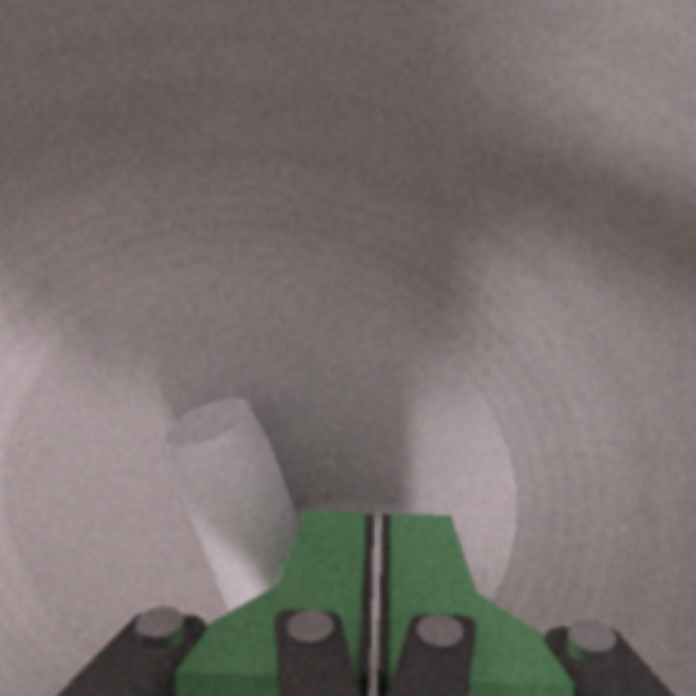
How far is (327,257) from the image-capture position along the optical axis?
4.52 inches

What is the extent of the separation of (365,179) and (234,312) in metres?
0.027

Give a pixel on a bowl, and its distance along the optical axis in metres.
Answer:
(358,177), 0.106 metres

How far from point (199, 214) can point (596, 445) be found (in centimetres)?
6.1

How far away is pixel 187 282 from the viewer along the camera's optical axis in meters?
0.118

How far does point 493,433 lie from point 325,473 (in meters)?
0.024

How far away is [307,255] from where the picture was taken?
11.5cm

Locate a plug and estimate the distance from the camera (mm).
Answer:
[232,496], 115 mm

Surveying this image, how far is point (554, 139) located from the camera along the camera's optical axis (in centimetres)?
9.0

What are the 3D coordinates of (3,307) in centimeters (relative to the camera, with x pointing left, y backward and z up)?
(4.5, -11.8, 0.5)

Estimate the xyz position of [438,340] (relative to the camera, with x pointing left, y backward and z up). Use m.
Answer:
(-0.012, -0.120, 0.001)

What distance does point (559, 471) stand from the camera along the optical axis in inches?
4.91

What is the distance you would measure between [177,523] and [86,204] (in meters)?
0.049

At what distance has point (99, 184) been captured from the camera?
108 mm

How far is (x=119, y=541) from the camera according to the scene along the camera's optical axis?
5.29 inches

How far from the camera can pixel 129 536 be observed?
0.440 ft
